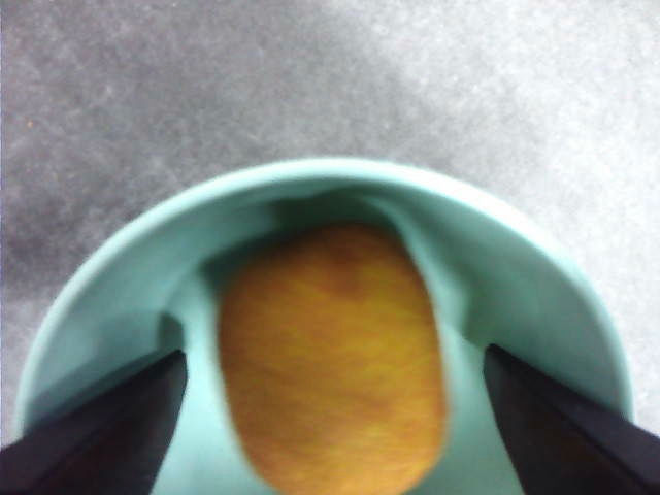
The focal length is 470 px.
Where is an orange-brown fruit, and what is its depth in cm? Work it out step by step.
Location: (331, 353)
Edges: (226, 379), (439, 348)
Apparent span = sqrt((439 - 226)^2 + (379 - 348)^2) = 215 px
Actual span: about 4.9 cm
Depth = focal length * actual span / apparent span = 470 * 4.9 / 215 = 10.7 cm
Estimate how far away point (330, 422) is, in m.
0.104
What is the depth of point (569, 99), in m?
0.140
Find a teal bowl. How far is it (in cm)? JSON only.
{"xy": [505, 288], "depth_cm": 10.5}
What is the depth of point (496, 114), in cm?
13.9
